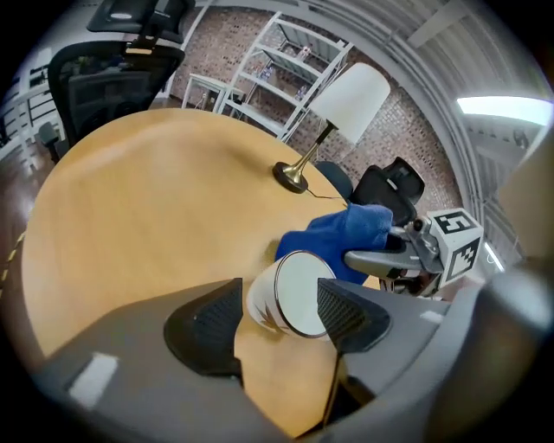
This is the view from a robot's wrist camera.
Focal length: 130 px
Guess how far pixel (323, 165) is from the lens.
a: 109 centimeters
b: 433 centimeters
c: 218 centimeters

a: 109 centimeters

Pixel (352, 176) and pixel (183, 199): which of them is farther from the lens?
a: pixel (352, 176)
b: pixel (183, 199)

a: pixel (352, 176)

how far is it pixel (216, 225) to pixel (321, 176)
a: 63 centimeters
b: 108 centimeters

a: 63 centimeters

